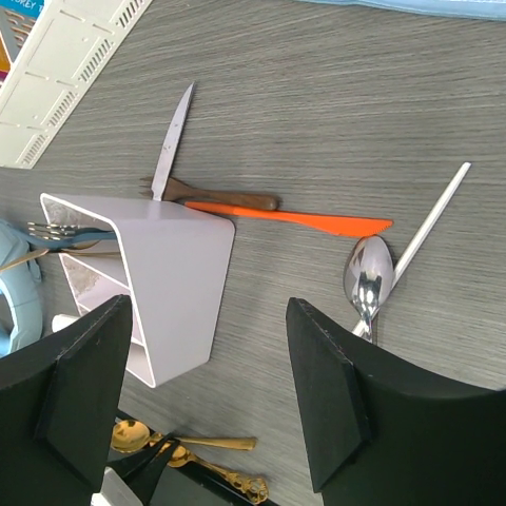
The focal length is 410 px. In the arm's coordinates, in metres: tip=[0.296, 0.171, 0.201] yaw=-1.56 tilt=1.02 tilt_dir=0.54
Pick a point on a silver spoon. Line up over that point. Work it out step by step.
Silver spoon: pixel (368, 271)
Going straight down, the gripper lands at: (375, 269)
Error right in the picture ≈ -0.005 m
Error up in the picture ≈ -0.002 m
Picture right, in the arm's axes = (cos(yaw), sin(yaw)) = (cos(-1.56), sin(-1.56)) = (0.011, -1.000)
Picture up, in the arm's axes = (-sin(yaw), cos(yaw)) = (1.000, 0.011)
Move = error right · picture right + error up · picture up = -0.005 · (0.011, -1.000) + (-0.002) · (1.000, 0.011) = (-0.002, 0.005) m
Goal = tip + move = (0.296, 0.171) + (-0.002, 0.005) = (0.294, 0.176) m
Length of the move = √((-0.002)² + 0.005²) = 0.005 m
Lined up before moving (within 0.02 m)? 0.005 < 0.02, so yes
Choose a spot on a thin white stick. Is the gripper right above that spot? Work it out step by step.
Thin white stick: pixel (443, 200)
Going straight down, the gripper lands at: (375, 269)
Error right in the picture ≈ 0.041 m
Error up in the picture ≈ 0.047 m
Picture right, in the arm's axes = (cos(yaw), sin(yaw)) = (cos(-1.56), sin(-1.56)) = (0.011, -1.000)
Picture up, in the arm's axes = (-sin(yaw), cos(yaw)) = (1.000, 0.011)
Move = error right · picture right + error up · picture up = 0.041 · (0.011, -1.000) + 0.047 · (1.000, 0.011) = (0.047, -0.040) m
Goal = tip + move = (0.296, 0.171) + (0.047, -0.040) = (0.343, 0.131) m
Length of the move = √(0.047² + (-0.040)²) = 0.062 m
Lined up (within 0.02 m)? 0.062 ≥ 0.02, so no
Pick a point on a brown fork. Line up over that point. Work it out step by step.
Brown fork: pixel (176, 190)
Going straight down, the gripper lands at: (375, 269)
Error right in the picture ≈ -0.191 m
Error up in the picture ≈ 0.066 m
Picture right, in the arm's axes = (cos(yaw), sin(yaw)) = (cos(-1.56), sin(-1.56)) = (0.011, -1.000)
Picture up, in the arm's axes = (-sin(yaw), cos(yaw)) = (1.000, 0.011)
Move = error right · picture right + error up · picture up = -0.191 · (0.011, -1.000) + 0.066 · (1.000, 0.011) = (0.064, 0.192) m
Goal = tip + move = (0.296, 0.171) + (0.064, 0.192) = (0.360, 0.363) m
Length of the move = √(0.064² + 0.192²) = 0.202 m
Lined up before moving (within 0.02 m)? 0.202 ≥ 0.02, so no
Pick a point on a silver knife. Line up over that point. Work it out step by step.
Silver knife: pixel (174, 134)
Going straight down, the gripper lands at: (375, 269)
Error right in the picture ≈ -0.191 m
Error up in the picture ≈ 0.119 m
Picture right, in the arm's axes = (cos(yaw), sin(yaw)) = (cos(-1.56), sin(-1.56)) = (0.011, -1.000)
Picture up, in the arm's axes = (-sin(yaw), cos(yaw)) = (1.000, 0.011)
Move = error right · picture right + error up · picture up = -0.191 · (0.011, -1.000) + 0.119 · (1.000, 0.011) = (0.117, 0.192) m
Goal = tip + move = (0.296, 0.171) + (0.117, 0.192) = (0.413, 0.363) m
Length of the move = √(0.117² + 0.192²) = 0.225 m
Lined up before moving (within 0.02 m)? 0.225 ≥ 0.02, so no
